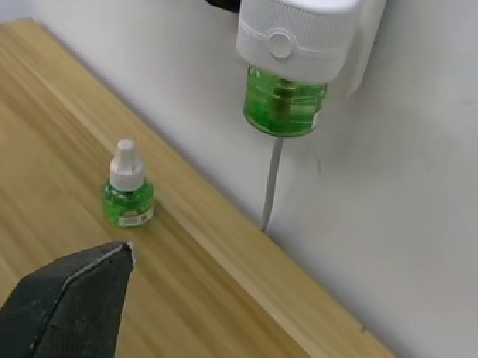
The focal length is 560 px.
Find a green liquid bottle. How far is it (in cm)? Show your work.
Location: (283, 108)
Endpoints: (246, 97), (318, 114)
Span in pixels = sqrt((318 - 246)^2 + (114 - 97)^2) = 74 px
Actual span ≈ 4.1 cm
Depth = focal length * actual span / span in pixels = 560 * 4.1 / 74 = 31.0 cm
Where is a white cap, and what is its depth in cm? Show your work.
Location: (301, 0)
Endpoints: (242, 0), (353, 32)
Span in pixels = sqrt((353 - 242)^2 + (32 - 0)^2) = 116 px
Actual span ≈ 5.6 cm
Depth = focal length * actual span / span in pixels = 560 * 5.6 / 116 = 27.0 cm
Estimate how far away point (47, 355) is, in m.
0.067
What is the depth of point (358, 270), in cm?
40.9
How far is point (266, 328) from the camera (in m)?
0.398
